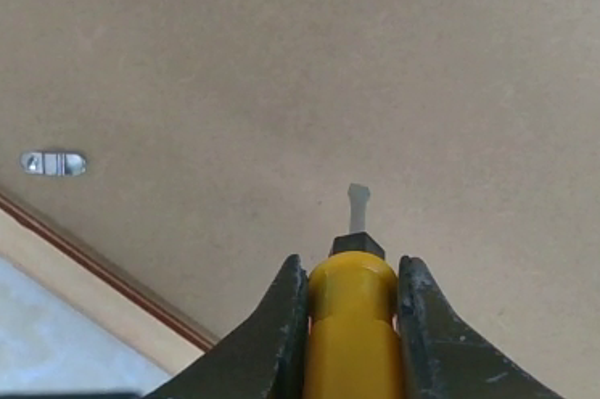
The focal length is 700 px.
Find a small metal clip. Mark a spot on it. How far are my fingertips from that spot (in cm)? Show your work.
Where the fingertips would meet: at (359, 277), depth ~ 14.9 cm
Small metal clip: at (47, 163), depth ~ 24.5 cm
Ahead = object depth - fingertip depth = 24.5 - 14.9 = 9.6 cm
Right of the fingertips ~ -11.0 cm
Down from the fingertips ~ -2.8 cm
Total distance = sqrt(ahead**2 + right**2 + down**2) = sqrt(9.6**2 + (-11.0)**2 + (-2.8)**2) = 14.9 cm
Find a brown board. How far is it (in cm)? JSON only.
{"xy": [571, 18], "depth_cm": 25.1}
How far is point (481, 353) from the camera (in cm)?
9.5
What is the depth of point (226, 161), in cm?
24.9
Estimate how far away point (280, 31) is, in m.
0.24
